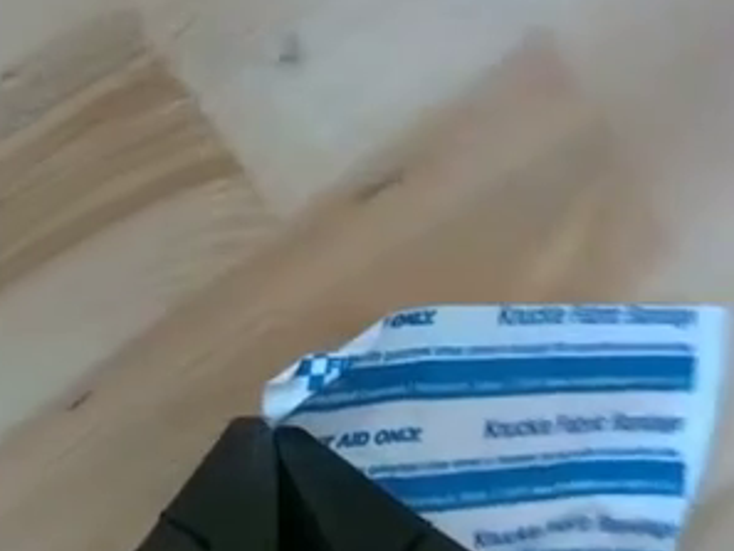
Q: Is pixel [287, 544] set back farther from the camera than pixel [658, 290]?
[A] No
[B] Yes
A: A
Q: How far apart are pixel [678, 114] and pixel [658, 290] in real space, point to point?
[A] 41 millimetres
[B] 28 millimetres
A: B
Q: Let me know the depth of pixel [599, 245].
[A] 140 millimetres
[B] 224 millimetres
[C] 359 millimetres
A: A
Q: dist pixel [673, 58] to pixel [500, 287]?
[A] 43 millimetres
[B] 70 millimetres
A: A
